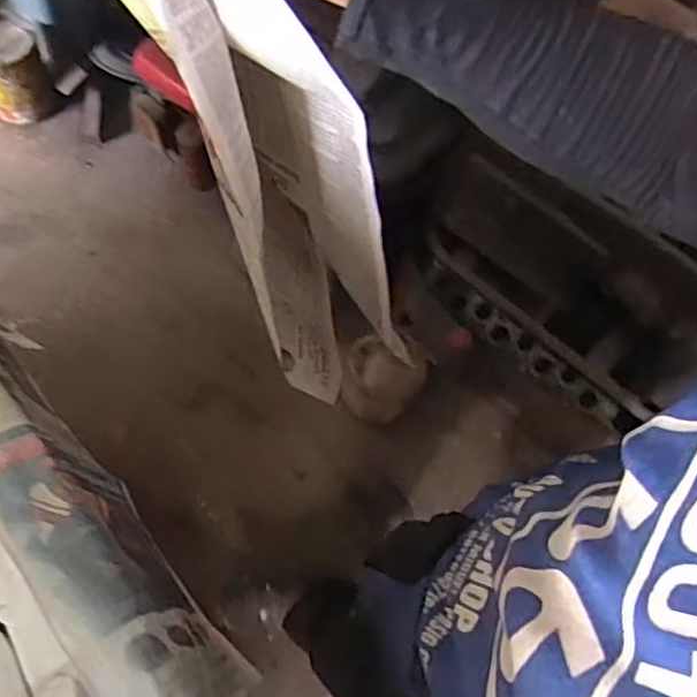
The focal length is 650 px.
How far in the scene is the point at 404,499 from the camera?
1.353 meters

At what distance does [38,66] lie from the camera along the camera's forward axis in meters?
1.589

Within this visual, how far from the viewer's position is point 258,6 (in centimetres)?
34.9

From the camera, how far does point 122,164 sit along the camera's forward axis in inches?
65.54

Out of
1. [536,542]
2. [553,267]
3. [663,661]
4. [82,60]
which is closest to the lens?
[663,661]

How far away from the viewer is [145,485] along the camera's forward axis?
1.321 meters

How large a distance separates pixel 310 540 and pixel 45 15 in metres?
1.467

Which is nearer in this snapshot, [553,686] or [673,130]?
[553,686]

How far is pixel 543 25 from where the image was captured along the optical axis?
335 millimetres

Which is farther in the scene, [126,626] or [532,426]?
[532,426]

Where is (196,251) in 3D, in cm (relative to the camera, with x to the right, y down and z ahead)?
(-38.5, -24.1, 156.8)

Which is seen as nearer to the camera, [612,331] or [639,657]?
[639,657]

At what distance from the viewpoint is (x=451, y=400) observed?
1.448m

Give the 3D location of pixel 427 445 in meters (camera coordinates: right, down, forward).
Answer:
(0.152, 0.197, 1.391)

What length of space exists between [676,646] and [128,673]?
0.369 meters

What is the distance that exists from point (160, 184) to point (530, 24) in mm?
1452

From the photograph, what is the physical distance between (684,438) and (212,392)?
1.235 m

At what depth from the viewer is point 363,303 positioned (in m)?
0.585

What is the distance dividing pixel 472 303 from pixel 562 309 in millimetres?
166

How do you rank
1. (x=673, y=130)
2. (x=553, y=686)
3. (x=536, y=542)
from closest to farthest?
(x=553, y=686) → (x=536, y=542) → (x=673, y=130)

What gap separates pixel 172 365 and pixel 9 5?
115.1 cm

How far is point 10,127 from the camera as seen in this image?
1.658 metres

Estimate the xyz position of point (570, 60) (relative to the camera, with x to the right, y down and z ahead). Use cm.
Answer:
(11.1, -14.9, 34.6)
